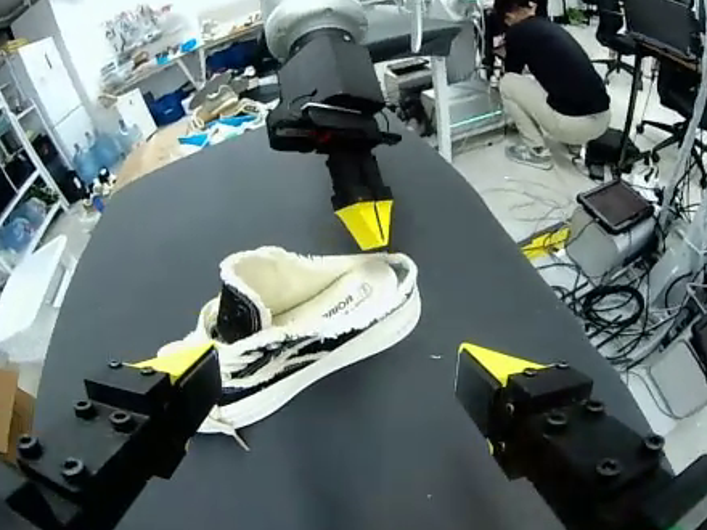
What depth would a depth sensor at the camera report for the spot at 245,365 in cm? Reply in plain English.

In this image, the depth of the spot at 245,365 is roughly 23.8 centimetres.

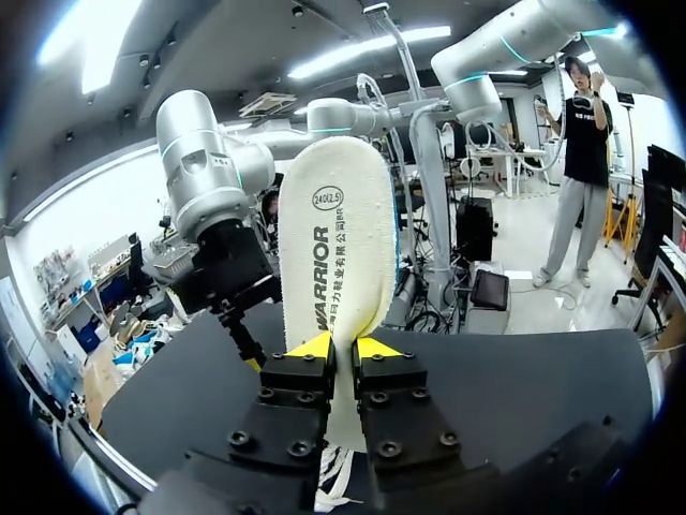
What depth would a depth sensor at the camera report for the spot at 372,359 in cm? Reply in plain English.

In this image, the depth of the spot at 372,359 is roughly 8.5 centimetres.

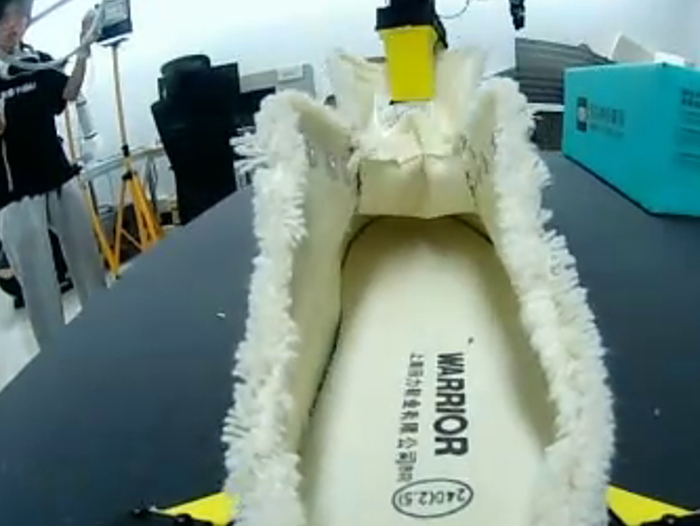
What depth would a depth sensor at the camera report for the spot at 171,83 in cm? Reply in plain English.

In this image, the depth of the spot at 171,83 is roughly 185.9 centimetres.

